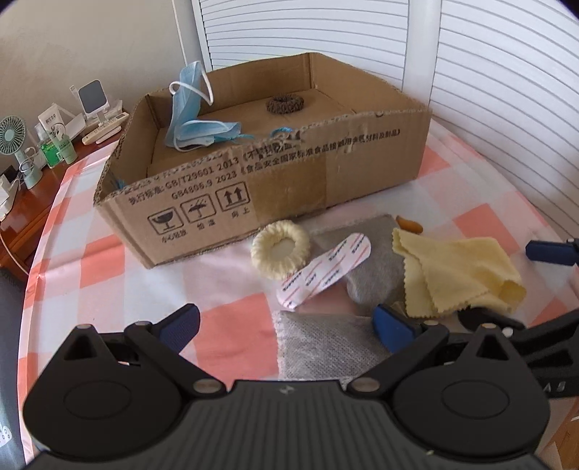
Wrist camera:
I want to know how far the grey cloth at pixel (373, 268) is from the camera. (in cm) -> about 16.4 centimetres
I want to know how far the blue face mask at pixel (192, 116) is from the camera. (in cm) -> about 27.5 centimetres
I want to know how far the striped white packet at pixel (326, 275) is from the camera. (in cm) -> about 16.4 centimetres
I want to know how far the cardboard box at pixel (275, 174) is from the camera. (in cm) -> about 16.9 centimetres
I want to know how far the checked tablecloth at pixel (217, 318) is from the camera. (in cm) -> about 17.0 centimetres
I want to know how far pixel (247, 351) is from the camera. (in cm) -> about 15.4 centimetres
